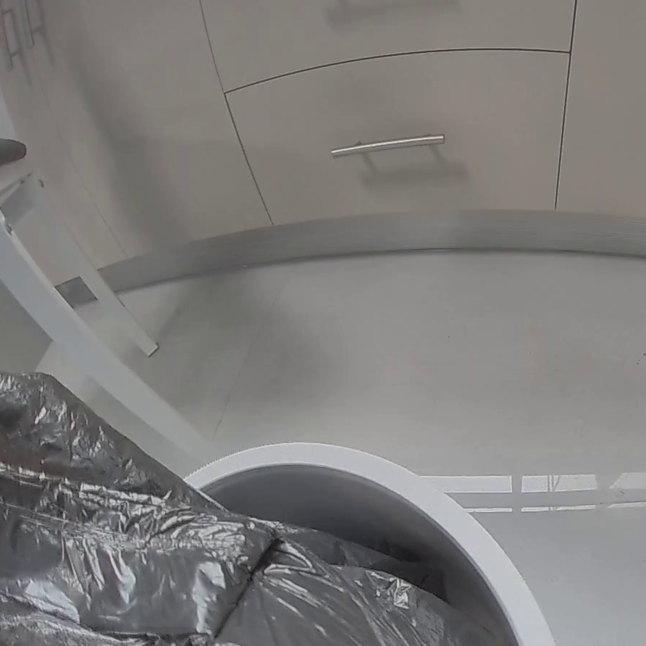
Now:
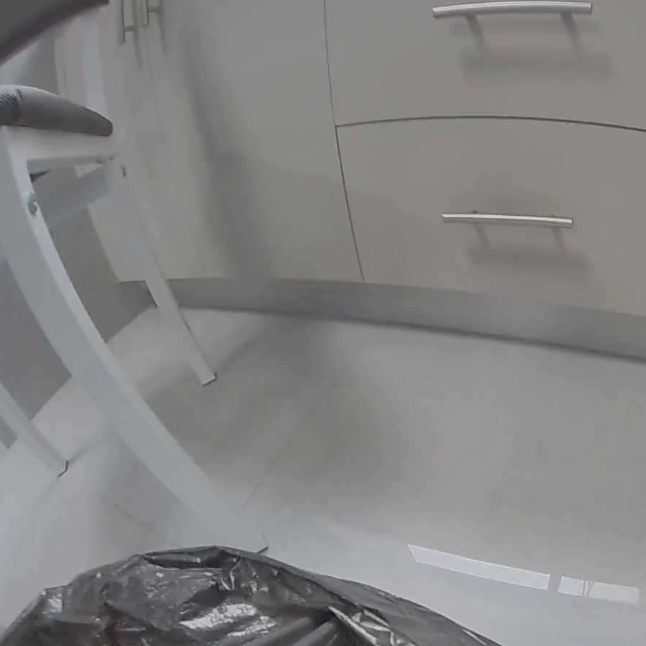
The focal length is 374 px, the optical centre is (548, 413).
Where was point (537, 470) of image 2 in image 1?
[449, 355]
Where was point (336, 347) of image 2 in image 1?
[259, 291]
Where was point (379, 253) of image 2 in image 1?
[282, 196]
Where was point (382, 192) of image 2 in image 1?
[275, 142]
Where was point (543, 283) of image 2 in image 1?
[431, 195]
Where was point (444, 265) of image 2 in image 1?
[342, 195]
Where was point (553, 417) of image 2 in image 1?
[459, 310]
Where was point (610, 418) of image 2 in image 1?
[509, 303]
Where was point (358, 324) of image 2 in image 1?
[276, 266]
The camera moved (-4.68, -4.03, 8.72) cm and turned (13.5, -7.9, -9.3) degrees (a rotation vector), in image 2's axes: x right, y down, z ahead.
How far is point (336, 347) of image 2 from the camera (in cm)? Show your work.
Match in image 1: (259, 291)
Lens distortion: too large to triangulate
Depth ≈ 57.0 cm
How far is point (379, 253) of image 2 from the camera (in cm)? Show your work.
Match in image 1: (282, 196)
Lens distortion: too large to triangulate
Depth ≈ 46.8 cm
